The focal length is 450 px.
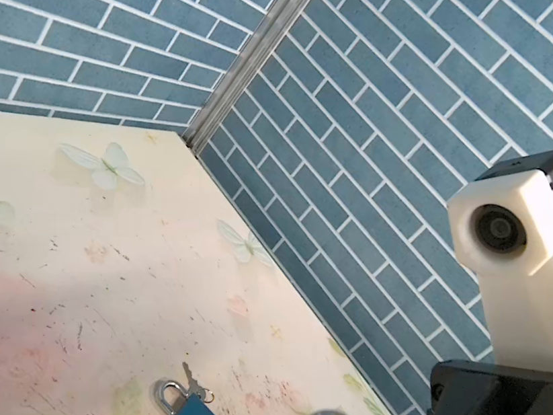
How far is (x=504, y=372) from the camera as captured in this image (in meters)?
0.163

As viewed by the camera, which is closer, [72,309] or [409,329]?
[72,309]

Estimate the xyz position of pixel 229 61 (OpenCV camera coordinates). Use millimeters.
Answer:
(-84, -242, 809)

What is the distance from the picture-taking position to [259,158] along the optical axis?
0.847m

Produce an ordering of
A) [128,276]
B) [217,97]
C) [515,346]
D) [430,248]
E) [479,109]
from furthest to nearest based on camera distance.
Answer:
1. [217,97]
2. [430,248]
3. [479,109]
4. [128,276]
5. [515,346]

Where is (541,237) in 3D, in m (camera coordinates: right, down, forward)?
(0.082, 0.009, 0.137)

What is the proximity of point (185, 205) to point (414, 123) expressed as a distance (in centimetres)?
37.6

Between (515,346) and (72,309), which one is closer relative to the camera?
(515,346)

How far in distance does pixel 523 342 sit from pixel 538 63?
1.912 ft

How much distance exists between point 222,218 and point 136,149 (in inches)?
6.58

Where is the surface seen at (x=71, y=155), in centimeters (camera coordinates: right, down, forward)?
(-26.4, -6.2, 59.2)

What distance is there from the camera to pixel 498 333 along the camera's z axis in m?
0.165

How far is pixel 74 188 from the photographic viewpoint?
0.556 m

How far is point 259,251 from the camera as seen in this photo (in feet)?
2.445

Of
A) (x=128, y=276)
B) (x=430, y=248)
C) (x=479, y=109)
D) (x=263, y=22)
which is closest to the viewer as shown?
(x=128, y=276)

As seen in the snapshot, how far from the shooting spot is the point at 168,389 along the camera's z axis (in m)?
0.452

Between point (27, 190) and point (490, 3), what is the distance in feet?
2.139

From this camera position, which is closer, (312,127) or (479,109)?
(479,109)

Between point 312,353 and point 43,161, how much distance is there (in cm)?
42.8

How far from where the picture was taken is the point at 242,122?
0.860 m

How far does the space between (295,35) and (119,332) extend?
55.4 cm

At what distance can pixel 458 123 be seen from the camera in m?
0.673

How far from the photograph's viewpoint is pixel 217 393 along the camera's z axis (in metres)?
0.488
